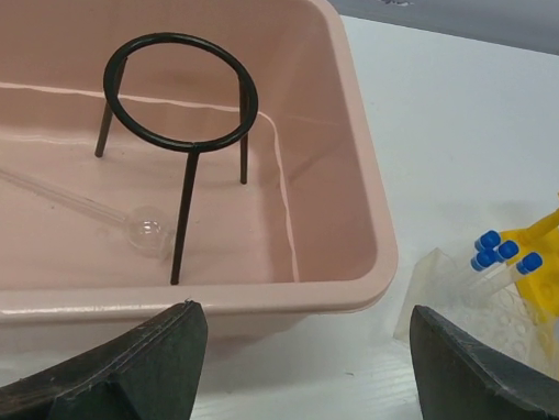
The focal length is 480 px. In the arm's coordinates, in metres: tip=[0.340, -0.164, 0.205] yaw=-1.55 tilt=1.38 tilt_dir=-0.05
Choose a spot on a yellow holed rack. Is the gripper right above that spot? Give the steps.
Yellow holed rack: at (548, 287)
Where the gripper would land: (216, 415)
Gap right in the image: about 0.295 m
Gap up in the image: about 0.133 m
Image right, in the arm's axes = (cos(yaw), sin(yaw)) = (cos(-1.55), sin(-1.55)) = (0.021, -1.000)
Image up, in the arm's axes = (-sin(yaw), cos(yaw)) = (1.000, 0.021)
Move = gap right * image right + gap up * image up = 0.295 * (0.021, -1.000) + 0.133 * (1.000, 0.021) = (0.139, -0.292) m
Goal = tip + move = (0.340, -0.164) + (0.139, -0.292) = (0.479, -0.456) m
Length of the move = sqrt(0.139^2 + (-0.292)^2) = 0.323 m
Lined up (within 0.02 m)? 0.323 >= 0.02, so no
